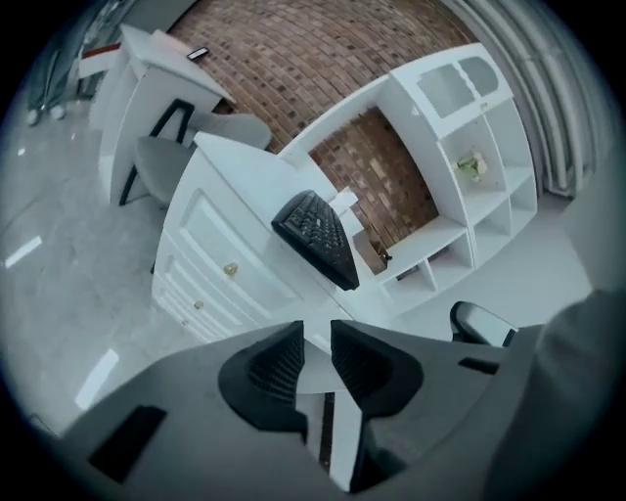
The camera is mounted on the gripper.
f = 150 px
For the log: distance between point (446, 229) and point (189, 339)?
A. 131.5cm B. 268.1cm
A.
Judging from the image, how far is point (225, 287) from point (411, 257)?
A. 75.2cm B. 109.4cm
A.
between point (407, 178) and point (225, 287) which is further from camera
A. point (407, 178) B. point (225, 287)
A.
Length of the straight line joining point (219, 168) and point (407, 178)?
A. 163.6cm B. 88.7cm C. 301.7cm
B.
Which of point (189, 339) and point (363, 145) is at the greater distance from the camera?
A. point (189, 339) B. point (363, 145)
B.
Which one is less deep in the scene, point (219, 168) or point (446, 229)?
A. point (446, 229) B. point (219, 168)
B.
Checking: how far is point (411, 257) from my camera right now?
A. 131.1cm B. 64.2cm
B.
